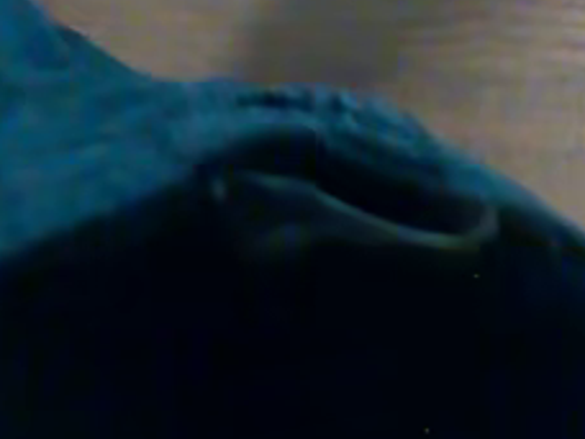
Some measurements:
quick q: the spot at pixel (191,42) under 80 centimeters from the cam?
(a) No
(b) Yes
b

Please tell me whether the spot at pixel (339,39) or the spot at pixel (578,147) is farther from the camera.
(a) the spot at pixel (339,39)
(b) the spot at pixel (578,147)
a

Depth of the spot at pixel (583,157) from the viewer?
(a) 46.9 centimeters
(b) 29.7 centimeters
b

